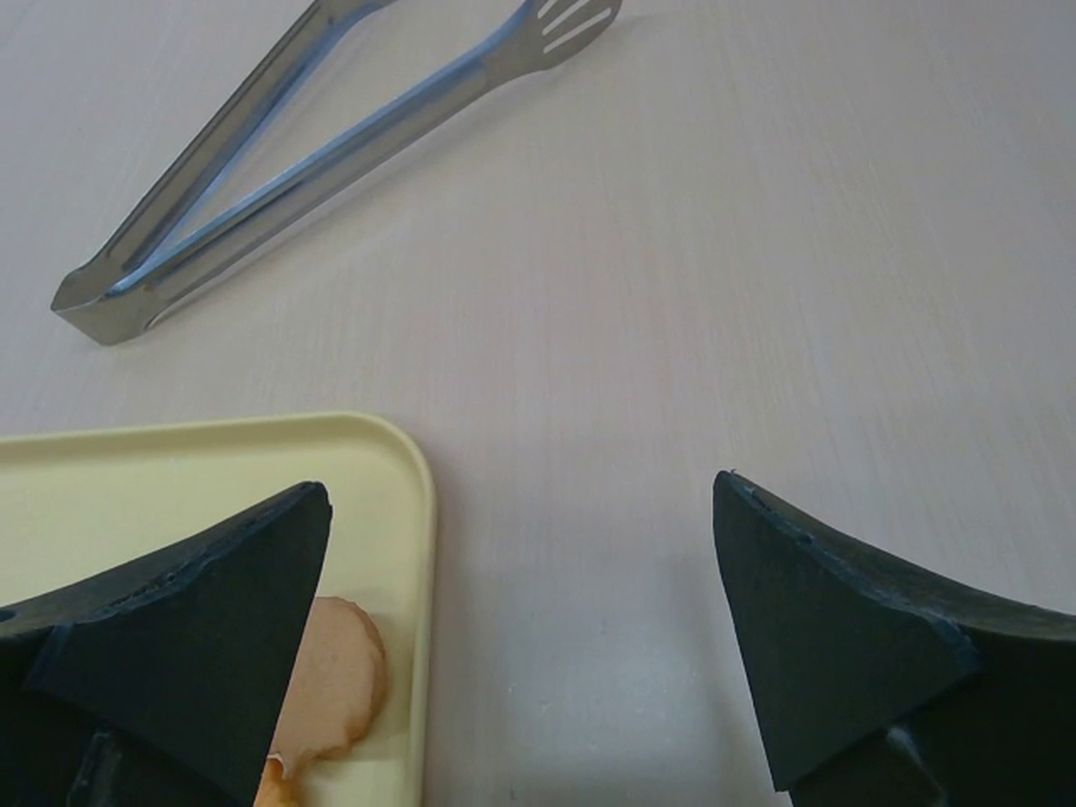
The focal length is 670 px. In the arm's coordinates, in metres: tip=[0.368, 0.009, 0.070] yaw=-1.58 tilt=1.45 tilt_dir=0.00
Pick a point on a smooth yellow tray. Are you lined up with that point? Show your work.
Smooth yellow tray: at (94, 500)
Spot straight below the gripper: (546, 568)
Error right in the image ≈ -0.151 m
Error up in the image ≈ 0.031 m
Image right, in the arm's axes = (cos(yaw), sin(yaw)) = (cos(-1.58), sin(-1.58)) = (-0.009, -1.000)
Image up, in the arm's axes = (-sin(yaw), cos(yaw)) = (1.000, -0.009)
Move = error right · image right + error up · image up = -0.151 · (-0.009, -1.000) + 0.031 · (1.000, -0.009) = (0.032, 0.151) m
Target = tip + move = (0.368, 0.009) + (0.032, 0.151) = (0.400, 0.160) m
Distance to move = √(0.032² + 0.151²) = 0.154 m
Lined up (within 0.02 m)? 0.154 ≥ 0.02, so no
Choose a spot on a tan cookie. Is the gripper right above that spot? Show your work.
Tan cookie: at (338, 688)
Spot straight below the gripper: (546, 568)
Error right in the image ≈ -0.051 m
Error up in the image ≈ -0.033 m
Image right, in the arm's axes = (cos(yaw), sin(yaw)) = (cos(-1.58), sin(-1.58)) = (-0.009, -1.000)
Image up, in the arm's axes = (-sin(yaw), cos(yaw)) = (1.000, -0.009)
Move = error right · image right + error up · image up = -0.051 · (-0.009, -1.000) + (-0.033) · (1.000, -0.009) = (-0.033, 0.051) m
Target = tip + move = (0.368, 0.009) + (-0.033, 0.051) = (0.335, 0.060) m
Distance to move = √((-0.033)² + 0.051²) = 0.061 m
Lined up (within 0.02 m)? 0.061 ≥ 0.02, so no
